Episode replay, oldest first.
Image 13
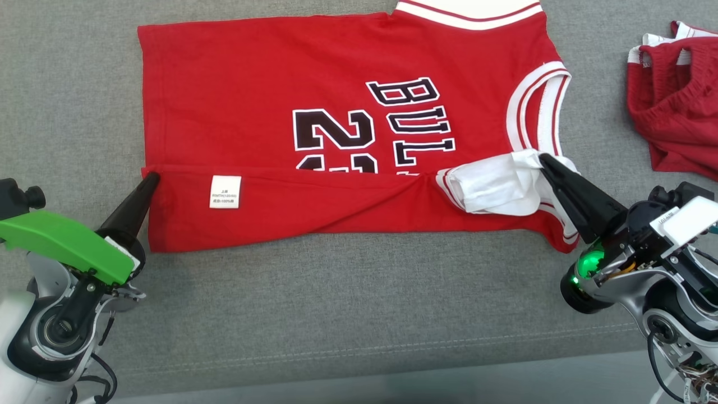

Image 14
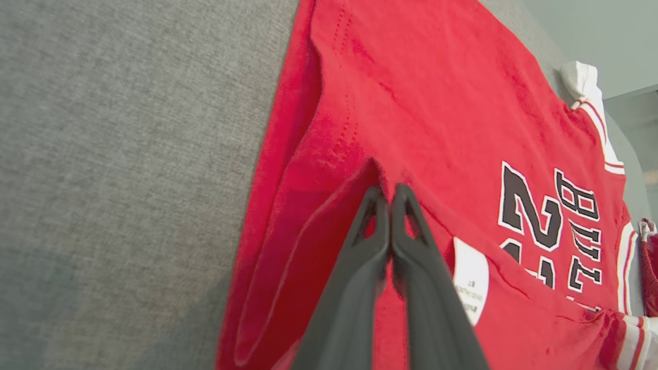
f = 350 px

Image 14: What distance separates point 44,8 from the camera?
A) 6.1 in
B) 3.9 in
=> B
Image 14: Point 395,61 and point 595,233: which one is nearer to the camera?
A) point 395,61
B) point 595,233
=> A
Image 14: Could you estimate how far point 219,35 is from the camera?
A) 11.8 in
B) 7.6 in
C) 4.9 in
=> C
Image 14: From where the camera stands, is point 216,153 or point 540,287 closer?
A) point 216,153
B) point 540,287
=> A
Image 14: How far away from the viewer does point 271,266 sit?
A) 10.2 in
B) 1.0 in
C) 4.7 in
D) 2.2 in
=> C
